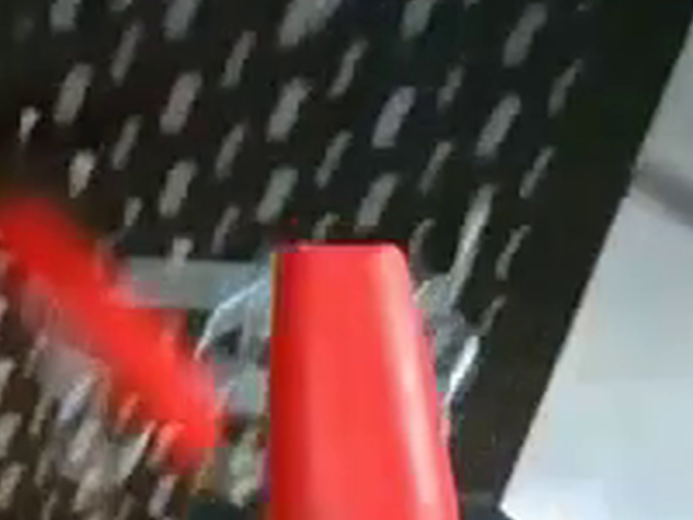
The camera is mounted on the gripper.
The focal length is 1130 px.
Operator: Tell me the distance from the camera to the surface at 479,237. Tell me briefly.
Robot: The depth of the surface at 479,237 is 0.294m.
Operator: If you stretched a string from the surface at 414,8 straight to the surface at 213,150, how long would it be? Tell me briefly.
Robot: The surface at 414,8 and the surface at 213,150 are 0.058m apart.
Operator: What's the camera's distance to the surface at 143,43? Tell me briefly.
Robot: The surface at 143,43 appears at a camera distance of 0.251m.
